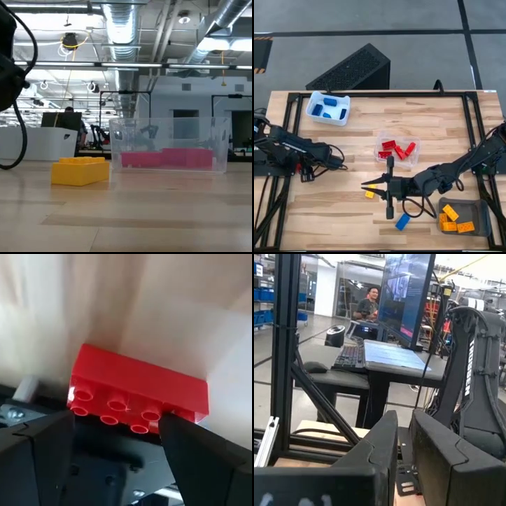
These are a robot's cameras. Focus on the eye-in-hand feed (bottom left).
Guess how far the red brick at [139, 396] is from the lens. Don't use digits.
Ten centimetres.
